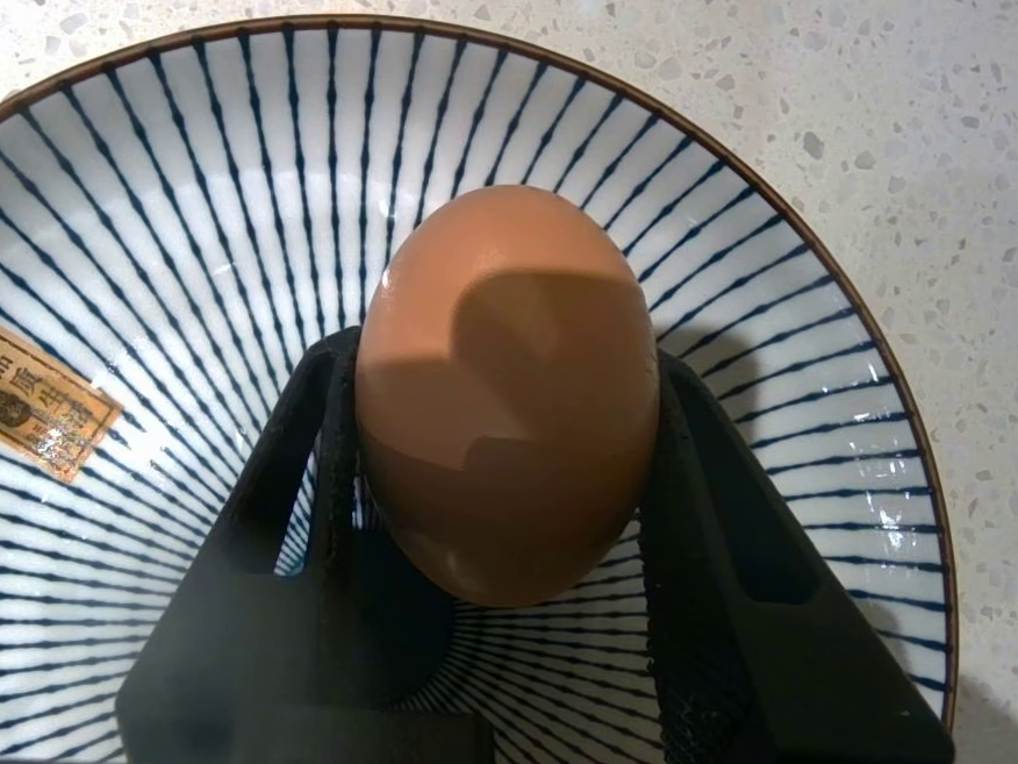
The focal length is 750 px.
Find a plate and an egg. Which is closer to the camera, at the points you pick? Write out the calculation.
Plate: pixel (26, 211), depth ~ 10.9 cm
Egg: pixel (509, 387), depth ~ 8.8 cm
Depths: 8.8 < 10.9
Closer: egg
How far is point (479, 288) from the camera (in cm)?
9.0
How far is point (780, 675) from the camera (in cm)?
6.8
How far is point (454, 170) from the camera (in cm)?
12.2
